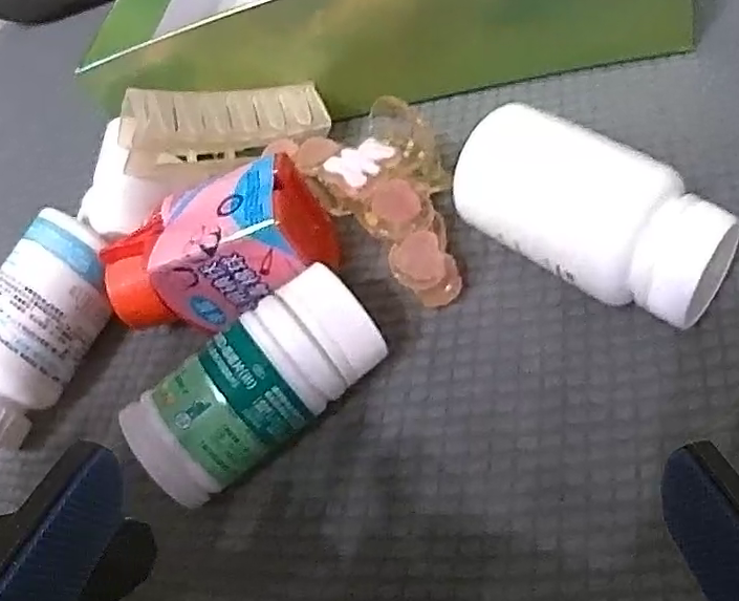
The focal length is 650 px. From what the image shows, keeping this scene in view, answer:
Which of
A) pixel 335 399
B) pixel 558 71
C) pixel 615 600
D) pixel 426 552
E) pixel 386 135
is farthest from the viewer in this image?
pixel 558 71

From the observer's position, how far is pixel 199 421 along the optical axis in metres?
0.172

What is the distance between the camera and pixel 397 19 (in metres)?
0.228

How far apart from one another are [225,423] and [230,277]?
5.3 cm

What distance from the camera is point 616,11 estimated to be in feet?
0.709

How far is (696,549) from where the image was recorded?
0.091 metres

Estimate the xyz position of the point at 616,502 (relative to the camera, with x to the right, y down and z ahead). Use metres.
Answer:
(0.064, 0.053, 0.154)

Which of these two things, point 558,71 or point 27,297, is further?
point 558,71

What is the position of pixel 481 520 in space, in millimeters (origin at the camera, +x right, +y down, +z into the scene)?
(29, 59, 164)

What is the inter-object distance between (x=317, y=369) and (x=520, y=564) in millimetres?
77

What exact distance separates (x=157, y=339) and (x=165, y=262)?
0.166 ft

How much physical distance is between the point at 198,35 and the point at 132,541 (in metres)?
0.193

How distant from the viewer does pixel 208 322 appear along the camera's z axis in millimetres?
225

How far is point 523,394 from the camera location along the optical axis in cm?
18.0

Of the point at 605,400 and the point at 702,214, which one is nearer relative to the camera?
the point at 702,214

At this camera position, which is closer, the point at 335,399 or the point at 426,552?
the point at 426,552

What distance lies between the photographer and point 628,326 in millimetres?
180

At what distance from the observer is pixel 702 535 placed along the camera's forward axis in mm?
89

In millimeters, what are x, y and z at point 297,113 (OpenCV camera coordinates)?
(-29, -73, 247)

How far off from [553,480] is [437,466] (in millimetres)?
33

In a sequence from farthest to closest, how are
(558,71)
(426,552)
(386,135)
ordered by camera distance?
(558,71)
(386,135)
(426,552)

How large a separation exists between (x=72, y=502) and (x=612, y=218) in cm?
14.1

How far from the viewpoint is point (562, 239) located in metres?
0.172
